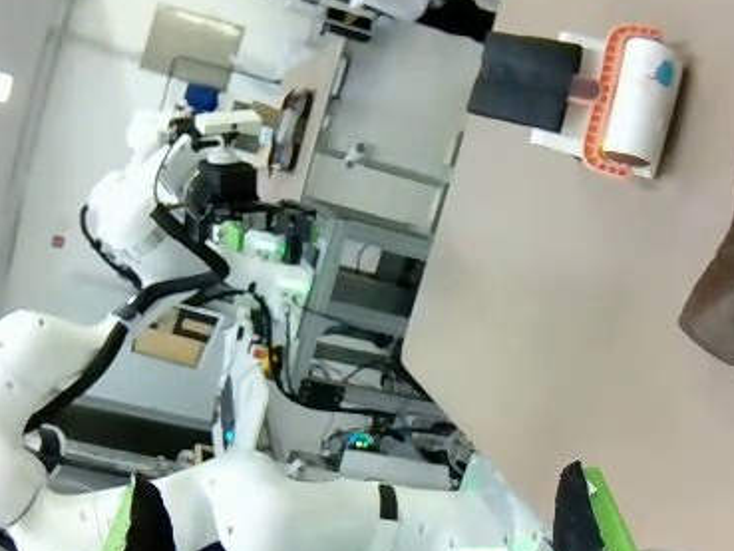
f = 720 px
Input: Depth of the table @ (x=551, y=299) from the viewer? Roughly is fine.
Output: About 73 centimeters
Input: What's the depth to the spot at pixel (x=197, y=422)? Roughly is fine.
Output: About 604 centimeters
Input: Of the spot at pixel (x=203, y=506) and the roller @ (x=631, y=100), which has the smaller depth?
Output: The roller @ (x=631, y=100)
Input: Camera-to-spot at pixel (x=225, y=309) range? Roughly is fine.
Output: About 293 centimeters
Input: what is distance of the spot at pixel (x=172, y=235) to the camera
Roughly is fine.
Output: About 87 centimeters
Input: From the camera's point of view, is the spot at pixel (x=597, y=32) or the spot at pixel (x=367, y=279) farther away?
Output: The spot at pixel (x=367, y=279)
